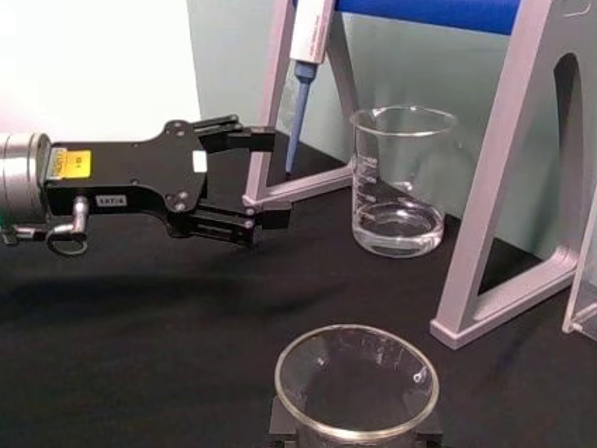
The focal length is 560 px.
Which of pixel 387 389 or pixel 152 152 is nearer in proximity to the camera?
pixel 387 389

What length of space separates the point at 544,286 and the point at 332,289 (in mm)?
166

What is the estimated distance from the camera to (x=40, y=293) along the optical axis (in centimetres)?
45.9

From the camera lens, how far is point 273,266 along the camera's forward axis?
1.589 feet

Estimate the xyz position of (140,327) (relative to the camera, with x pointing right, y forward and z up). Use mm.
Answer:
(-116, 413, -77)

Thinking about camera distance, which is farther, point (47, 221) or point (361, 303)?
point (361, 303)

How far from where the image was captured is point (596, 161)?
402mm

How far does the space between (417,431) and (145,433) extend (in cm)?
22.7

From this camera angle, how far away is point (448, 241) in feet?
1.71

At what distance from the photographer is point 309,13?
47.0 centimetres

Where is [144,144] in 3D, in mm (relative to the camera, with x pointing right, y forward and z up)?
(-99, 366, 51)

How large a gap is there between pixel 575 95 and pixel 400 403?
0.29 meters

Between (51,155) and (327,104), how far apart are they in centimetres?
42.0

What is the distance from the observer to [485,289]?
44.3 cm

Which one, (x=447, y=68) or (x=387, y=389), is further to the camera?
(x=447, y=68)

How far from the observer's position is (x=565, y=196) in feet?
1.37

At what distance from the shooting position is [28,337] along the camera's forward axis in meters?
0.41

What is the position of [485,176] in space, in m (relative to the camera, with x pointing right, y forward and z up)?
(0.119, 0.347, 0.030)

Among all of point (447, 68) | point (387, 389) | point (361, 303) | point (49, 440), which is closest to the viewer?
point (387, 389)

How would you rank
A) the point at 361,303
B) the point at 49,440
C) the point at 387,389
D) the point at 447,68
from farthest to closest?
the point at 447,68, the point at 361,303, the point at 49,440, the point at 387,389

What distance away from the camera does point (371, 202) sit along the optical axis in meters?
0.48

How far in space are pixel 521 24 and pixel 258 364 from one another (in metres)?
0.27

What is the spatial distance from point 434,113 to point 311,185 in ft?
0.56
